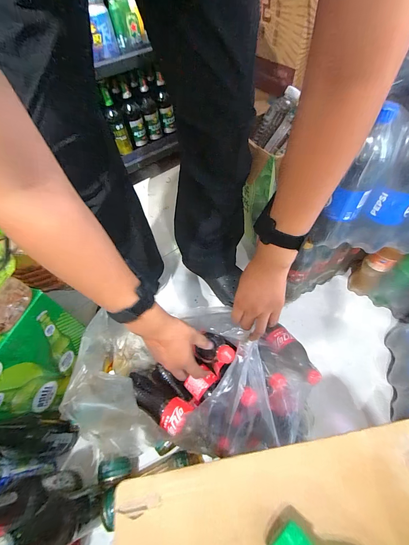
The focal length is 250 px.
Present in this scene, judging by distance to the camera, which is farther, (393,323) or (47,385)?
(393,323)

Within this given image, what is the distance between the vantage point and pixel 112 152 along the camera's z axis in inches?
18.32

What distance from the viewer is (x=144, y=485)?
0.196m

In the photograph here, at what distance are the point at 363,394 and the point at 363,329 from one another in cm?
16.8

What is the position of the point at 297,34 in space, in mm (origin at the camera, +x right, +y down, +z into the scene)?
(217, -556, 578)

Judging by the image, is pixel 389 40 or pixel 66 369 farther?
pixel 66 369

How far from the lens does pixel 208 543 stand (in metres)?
0.184

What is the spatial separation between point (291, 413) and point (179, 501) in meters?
0.324

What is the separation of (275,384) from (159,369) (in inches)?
10.24

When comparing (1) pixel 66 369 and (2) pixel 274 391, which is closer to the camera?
(2) pixel 274 391

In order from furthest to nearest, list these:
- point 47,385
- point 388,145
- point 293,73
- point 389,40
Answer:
point 293,73, point 47,385, point 388,145, point 389,40

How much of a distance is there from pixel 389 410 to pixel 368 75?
0.652m

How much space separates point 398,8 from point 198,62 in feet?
0.900

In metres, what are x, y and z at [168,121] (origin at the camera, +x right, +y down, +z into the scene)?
(-0.145, -0.600, 0.983)

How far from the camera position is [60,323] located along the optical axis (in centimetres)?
54.4

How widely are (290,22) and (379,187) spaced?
19.22 inches

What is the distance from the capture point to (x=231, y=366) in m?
0.438

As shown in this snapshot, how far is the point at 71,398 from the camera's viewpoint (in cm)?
34.8

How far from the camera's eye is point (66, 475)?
48.0 centimetres

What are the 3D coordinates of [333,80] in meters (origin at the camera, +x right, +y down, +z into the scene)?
(0.109, -0.163, 0.210)

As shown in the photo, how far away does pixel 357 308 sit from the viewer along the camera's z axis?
70.4 centimetres

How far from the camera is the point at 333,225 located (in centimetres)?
47.3

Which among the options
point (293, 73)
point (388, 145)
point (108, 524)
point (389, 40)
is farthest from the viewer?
point (293, 73)
